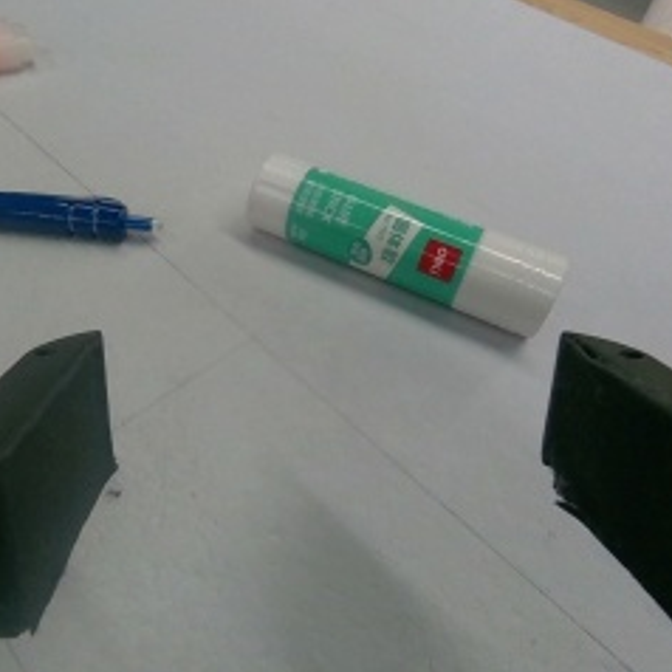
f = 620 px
1. Grasp planning: width of the glue stick located at (458, 264)? Answer in a sentence.
Measured across, the glue stick located at (458, 264) comes to 2.3 cm.
2. Compute the real length of the glue stick located at (458, 264). Answer in a sentence.
The overall length of the glue stick located at (458, 264) works out to 9.5 cm.
